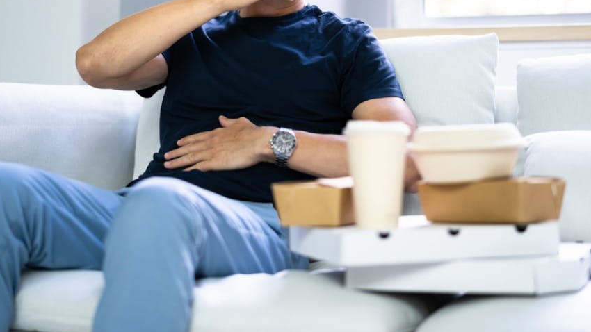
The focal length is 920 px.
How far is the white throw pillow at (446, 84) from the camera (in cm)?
195.7
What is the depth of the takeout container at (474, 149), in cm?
119.1
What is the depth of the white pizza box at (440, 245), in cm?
120.1
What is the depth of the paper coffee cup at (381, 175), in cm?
118.8
